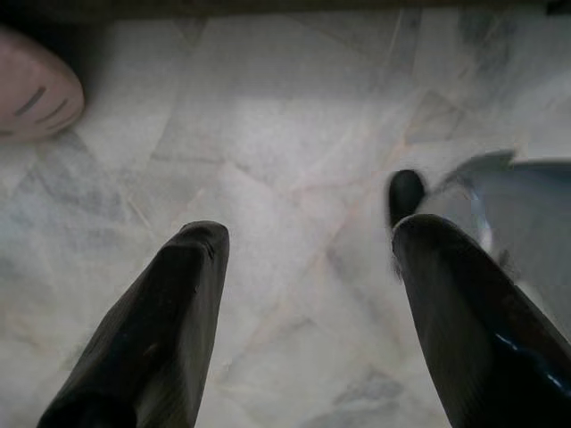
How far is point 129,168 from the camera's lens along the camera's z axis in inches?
27.59

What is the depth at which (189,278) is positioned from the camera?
0.219ft

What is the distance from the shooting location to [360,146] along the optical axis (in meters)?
0.63

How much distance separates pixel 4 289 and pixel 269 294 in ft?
2.02

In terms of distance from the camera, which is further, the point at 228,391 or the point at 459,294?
the point at 228,391

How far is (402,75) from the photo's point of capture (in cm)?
60.3

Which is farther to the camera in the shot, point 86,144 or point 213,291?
point 86,144

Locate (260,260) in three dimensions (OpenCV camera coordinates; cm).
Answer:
(-5.5, 8.7, 67.7)

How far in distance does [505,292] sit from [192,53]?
698mm

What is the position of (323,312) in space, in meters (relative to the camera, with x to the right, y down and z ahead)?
(0.062, 0.182, 0.671)

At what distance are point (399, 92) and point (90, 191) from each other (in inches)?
24.14

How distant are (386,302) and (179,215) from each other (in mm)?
417

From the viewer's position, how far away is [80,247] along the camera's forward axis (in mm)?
745

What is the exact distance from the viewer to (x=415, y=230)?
93mm

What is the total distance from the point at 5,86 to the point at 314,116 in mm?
469

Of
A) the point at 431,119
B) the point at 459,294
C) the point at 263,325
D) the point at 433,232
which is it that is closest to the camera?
the point at 459,294

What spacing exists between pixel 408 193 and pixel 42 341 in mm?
855

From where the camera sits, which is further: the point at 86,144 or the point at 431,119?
the point at 86,144

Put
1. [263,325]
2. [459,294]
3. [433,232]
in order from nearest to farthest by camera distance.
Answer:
[459,294] → [433,232] → [263,325]

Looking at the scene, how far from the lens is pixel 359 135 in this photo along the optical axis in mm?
624

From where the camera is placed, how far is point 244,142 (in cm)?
65.7

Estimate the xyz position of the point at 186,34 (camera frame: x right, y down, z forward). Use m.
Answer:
(-0.187, -0.325, 0.653)

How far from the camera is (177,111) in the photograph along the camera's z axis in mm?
671
